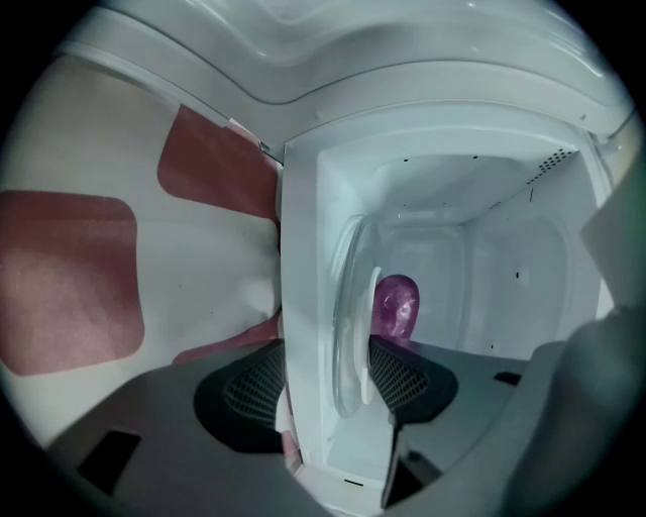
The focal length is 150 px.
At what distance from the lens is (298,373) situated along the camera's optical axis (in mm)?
94

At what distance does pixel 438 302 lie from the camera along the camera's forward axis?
257mm

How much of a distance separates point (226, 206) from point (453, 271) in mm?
350

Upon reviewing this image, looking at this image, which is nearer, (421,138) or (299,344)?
(421,138)

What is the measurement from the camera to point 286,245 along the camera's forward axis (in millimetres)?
94

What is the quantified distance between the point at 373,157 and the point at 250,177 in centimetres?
8.4

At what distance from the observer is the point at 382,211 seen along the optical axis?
228mm

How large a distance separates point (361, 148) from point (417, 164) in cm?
8.0

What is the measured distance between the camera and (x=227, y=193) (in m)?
0.080

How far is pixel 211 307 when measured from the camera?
71mm

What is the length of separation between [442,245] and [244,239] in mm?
322

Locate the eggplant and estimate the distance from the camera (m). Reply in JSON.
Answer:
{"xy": [396, 304], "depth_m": 0.116}

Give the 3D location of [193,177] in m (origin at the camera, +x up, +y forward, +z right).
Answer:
(0.044, 0.060, -0.070)

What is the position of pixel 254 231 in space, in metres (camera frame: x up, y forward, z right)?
(0.020, 0.099, -0.048)

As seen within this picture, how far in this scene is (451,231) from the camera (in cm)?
23.9

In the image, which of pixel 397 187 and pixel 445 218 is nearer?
pixel 397 187

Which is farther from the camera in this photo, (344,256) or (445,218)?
(445,218)

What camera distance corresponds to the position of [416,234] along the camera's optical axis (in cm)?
27.4
